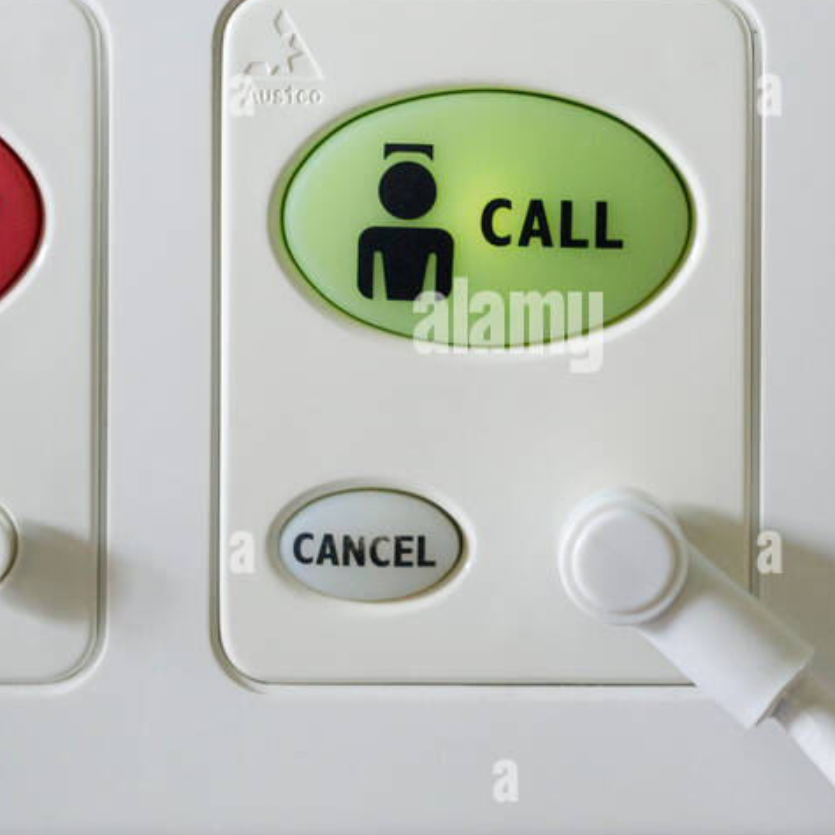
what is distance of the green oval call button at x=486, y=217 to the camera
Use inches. It's roughly 7.8 inches from the lens.
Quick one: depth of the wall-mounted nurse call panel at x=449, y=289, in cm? Close to 19.7 centimetres.
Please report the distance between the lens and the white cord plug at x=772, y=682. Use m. That's 0.186 metres.
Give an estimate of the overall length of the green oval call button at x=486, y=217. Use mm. I make the green oval call button at x=486, y=217 about 45 millimetres.
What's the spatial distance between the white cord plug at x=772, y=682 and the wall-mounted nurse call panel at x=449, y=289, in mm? ~56 millimetres
